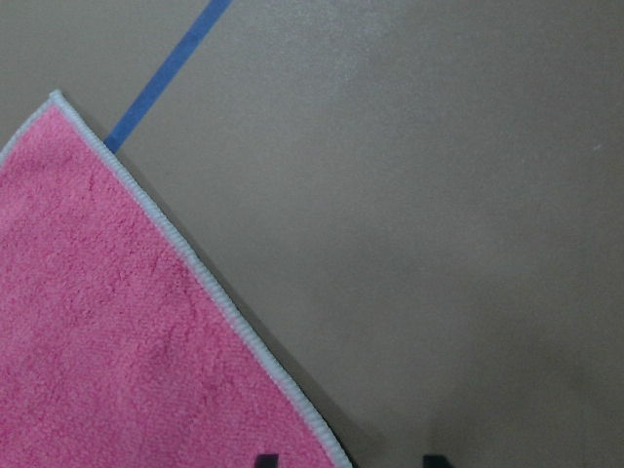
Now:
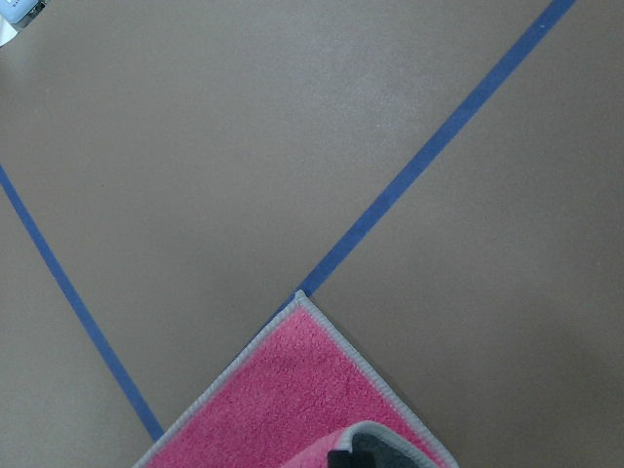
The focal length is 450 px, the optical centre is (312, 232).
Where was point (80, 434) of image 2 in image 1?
out of view
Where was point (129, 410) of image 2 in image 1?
out of view
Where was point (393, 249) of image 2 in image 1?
[230, 57]
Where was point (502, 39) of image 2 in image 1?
out of view
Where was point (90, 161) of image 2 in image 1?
out of view
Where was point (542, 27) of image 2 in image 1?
out of view
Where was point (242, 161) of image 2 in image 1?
out of view
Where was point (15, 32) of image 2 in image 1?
out of view
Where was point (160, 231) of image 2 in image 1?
out of view
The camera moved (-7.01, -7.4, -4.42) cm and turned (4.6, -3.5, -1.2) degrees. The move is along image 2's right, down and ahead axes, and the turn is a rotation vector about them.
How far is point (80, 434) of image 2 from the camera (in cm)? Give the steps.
Same point in image 1: out of view, so can't triangulate
Estimated depth ≈ 31.8 cm
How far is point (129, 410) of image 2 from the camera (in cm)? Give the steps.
Same point in image 1: out of view, so can't triangulate
Estimated depth ≈ 30.6 cm
